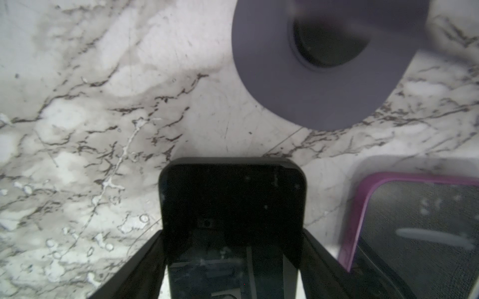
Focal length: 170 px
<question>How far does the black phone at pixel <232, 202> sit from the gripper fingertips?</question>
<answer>32 mm</answer>
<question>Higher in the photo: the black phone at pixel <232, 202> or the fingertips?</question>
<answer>the black phone at pixel <232, 202></answer>
